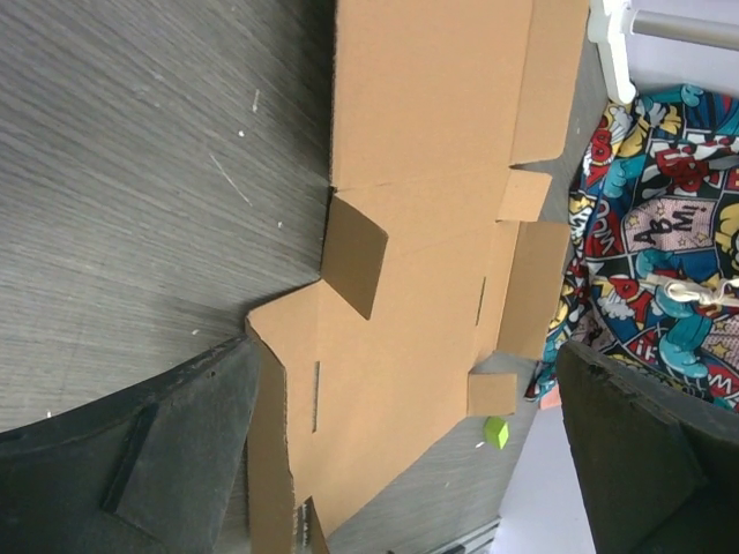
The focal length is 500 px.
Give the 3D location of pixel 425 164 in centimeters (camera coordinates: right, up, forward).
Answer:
(4.2, 8.4, 37.0)

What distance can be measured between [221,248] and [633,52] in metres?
0.650

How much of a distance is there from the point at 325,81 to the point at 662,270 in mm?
666

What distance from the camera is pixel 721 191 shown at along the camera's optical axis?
66.8 centimetres

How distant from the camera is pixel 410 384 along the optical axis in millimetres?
467

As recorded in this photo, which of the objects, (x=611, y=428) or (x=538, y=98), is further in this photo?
(x=538, y=98)

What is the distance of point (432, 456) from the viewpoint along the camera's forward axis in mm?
572

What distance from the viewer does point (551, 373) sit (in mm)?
823

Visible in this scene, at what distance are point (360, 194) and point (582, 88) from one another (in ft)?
1.438

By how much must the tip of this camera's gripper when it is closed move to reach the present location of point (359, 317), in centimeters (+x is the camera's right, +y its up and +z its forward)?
(-1.7, -1.1, 22.0)

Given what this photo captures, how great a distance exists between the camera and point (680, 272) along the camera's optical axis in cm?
71.8

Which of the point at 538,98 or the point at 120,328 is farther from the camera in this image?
the point at 538,98

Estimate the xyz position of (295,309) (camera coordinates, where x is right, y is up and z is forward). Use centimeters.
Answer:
(-4.5, -2.0, 31.1)

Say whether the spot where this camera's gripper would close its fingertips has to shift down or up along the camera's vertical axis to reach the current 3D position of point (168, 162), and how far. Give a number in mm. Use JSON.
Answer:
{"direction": "up", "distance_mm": 68}

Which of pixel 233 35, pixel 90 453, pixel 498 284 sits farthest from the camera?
pixel 498 284

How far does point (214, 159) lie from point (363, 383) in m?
0.223

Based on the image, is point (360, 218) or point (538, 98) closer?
point (360, 218)

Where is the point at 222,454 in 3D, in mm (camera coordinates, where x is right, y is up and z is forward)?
(-35, -42, 122)

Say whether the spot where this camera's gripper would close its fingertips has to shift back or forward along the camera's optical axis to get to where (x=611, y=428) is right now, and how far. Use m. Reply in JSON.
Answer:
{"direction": "back", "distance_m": 0.048}

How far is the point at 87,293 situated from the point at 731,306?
770 millimetres

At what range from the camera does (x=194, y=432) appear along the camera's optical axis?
10.7cm

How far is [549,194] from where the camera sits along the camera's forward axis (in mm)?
630

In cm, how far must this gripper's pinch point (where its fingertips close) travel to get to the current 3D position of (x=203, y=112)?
14.8

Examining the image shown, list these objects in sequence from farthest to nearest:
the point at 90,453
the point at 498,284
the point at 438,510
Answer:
the point at 438,510, the point at 498,284, the point at 90,453

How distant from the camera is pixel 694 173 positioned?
0.686m

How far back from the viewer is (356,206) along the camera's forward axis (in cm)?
32.1

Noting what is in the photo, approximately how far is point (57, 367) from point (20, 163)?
82mm
